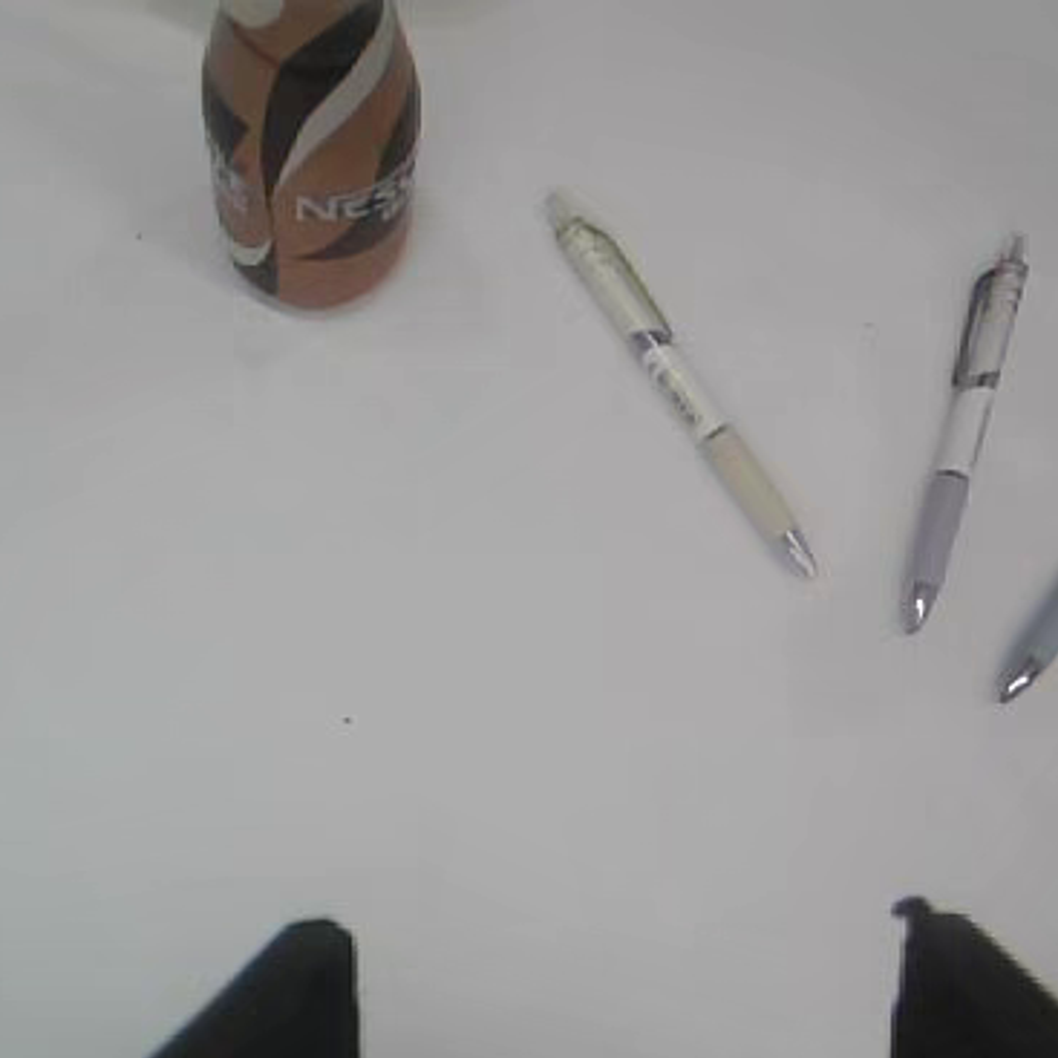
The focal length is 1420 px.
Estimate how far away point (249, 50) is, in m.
0.339
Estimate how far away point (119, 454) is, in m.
0.420
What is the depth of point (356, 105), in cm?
35.4
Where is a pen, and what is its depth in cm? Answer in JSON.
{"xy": [592, 252], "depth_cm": 45.7}
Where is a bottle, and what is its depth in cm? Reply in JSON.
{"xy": [309, 79], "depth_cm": 34.1}
